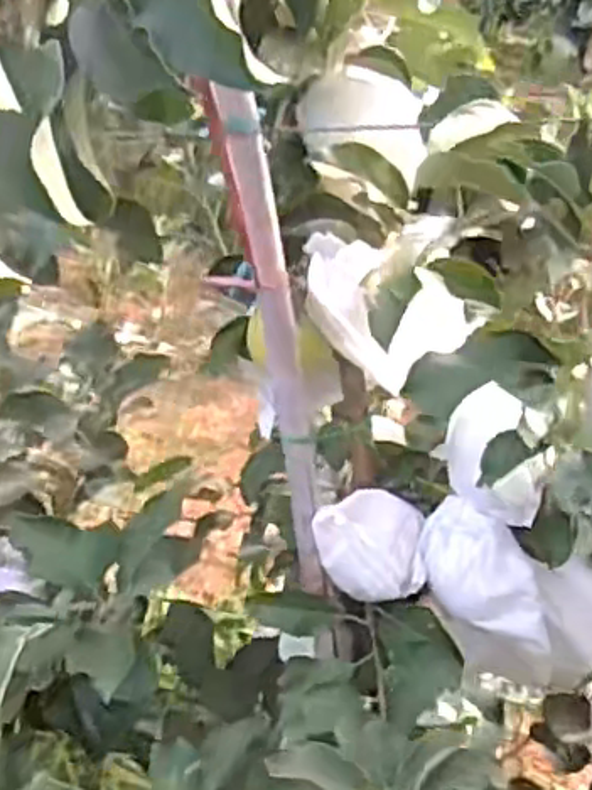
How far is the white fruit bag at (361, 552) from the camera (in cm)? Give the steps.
Endpoints: (368, 488), (368, 603)
Actual span ≈ 9.0 cm
Span in the image = 603 - 488 = 115 px
Focal length ≈ 1000 px
Distance from the camera = focal length × actual span / span in the image = 1000 × 9.0 / 115 = 78.3 cm
